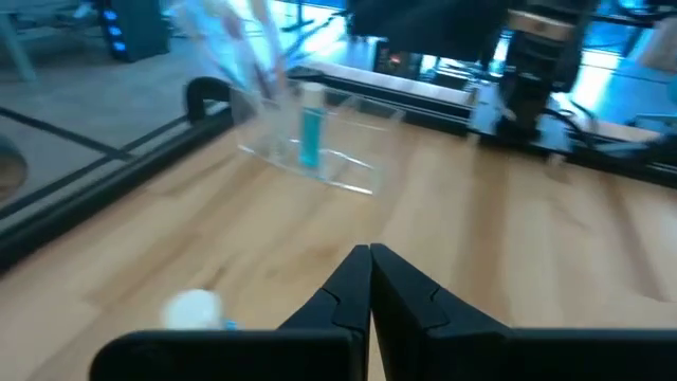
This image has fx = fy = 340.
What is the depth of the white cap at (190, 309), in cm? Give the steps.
Actual span: about 2.4 cm
Endpoints: (163, 309), (221, 309)
Span in the image = 221 - 163 = 58 px
Distance from the camera = focal length * actual span / span in the image = 340 * 2.4 / 58 = 14.1 cm
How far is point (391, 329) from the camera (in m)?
0.078
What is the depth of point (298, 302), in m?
0.260
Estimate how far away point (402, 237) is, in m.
0.323
